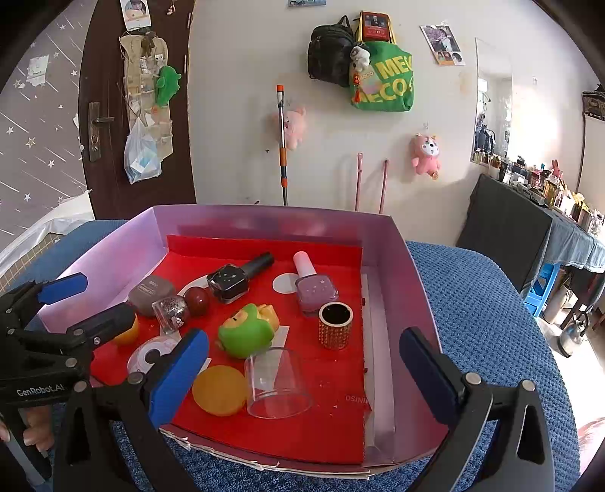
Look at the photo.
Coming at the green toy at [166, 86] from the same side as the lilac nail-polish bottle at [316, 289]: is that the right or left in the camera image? right
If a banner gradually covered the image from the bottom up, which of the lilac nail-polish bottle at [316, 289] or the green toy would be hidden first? the lilac nail-polish bottle
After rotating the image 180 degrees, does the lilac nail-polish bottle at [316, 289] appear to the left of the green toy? yes
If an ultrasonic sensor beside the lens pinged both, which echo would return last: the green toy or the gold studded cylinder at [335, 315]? the green toy
